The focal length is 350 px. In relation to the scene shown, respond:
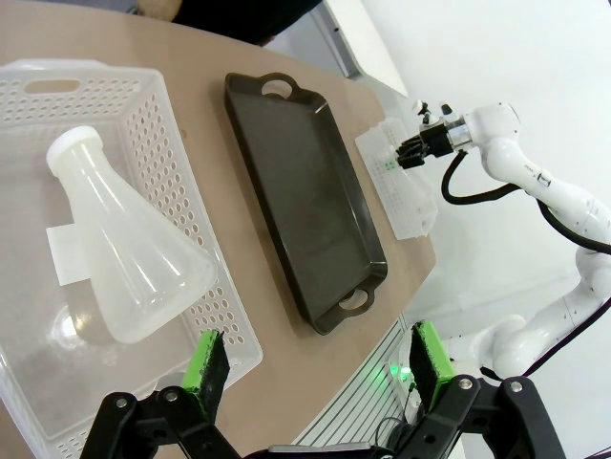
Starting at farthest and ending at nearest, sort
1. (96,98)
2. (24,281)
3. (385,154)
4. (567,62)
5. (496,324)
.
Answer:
(567,62)
(496,324)
(385,154)
(96,98)
(24,281)

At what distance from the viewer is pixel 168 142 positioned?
0.951ft

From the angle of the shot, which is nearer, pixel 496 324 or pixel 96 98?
pixel 96 98

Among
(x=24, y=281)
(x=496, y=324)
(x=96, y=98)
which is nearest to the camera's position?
(x=24, y=281)

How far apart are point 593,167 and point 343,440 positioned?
1536mm

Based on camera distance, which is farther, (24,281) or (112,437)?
(24,281)

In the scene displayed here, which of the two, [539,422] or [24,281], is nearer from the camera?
[539,422]

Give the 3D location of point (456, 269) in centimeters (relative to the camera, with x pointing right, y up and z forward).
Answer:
(77.9, -17.8, 165.7)

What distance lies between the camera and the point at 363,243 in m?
0.663

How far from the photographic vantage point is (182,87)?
401mm

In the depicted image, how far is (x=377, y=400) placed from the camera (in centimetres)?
83.8

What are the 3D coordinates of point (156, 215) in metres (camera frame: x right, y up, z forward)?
(-0.119, 0.015, 0.260)

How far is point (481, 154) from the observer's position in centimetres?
70.7

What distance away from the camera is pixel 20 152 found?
0.223 m

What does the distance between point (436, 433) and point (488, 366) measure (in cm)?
95.5

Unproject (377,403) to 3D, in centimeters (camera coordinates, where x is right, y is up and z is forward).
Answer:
(19.3, -44.7, 83.3)

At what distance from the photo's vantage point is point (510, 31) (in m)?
1.195

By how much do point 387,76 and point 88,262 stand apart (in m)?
1.361

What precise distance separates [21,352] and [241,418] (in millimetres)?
238

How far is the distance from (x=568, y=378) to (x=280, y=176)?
73.56 inches

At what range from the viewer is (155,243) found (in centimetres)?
24.4

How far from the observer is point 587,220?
1.824 ft
